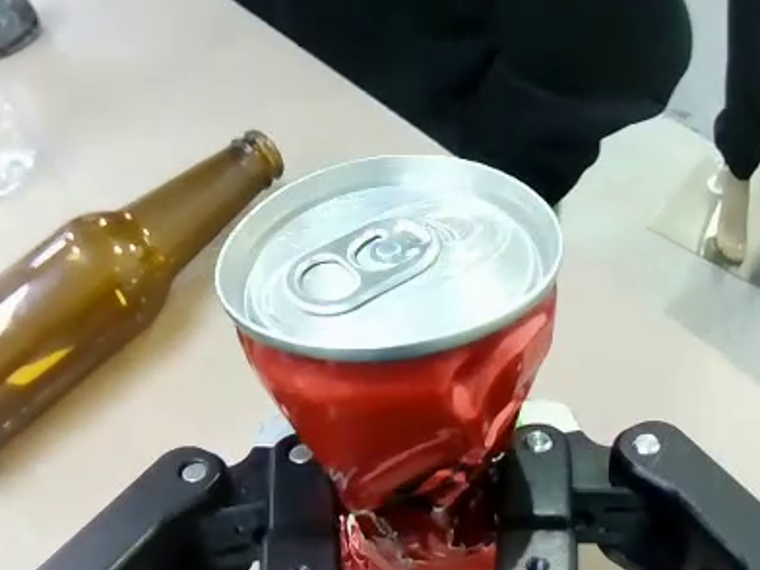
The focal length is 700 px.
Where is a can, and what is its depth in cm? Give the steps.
Position in the image: (384, 287)
Edge pixels: (279, 404), (555, 217)
Apparent span = √((555 − 279)² + (404 − 217)²) = 333 px
True span ≈ 5.3 cm
Depth = focal length × true span ÷ apparent span = 700 × 5.3 ÷ 333 = 11.1 cm
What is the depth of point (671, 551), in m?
0.10
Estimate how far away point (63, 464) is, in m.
0.24
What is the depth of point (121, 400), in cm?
26.5
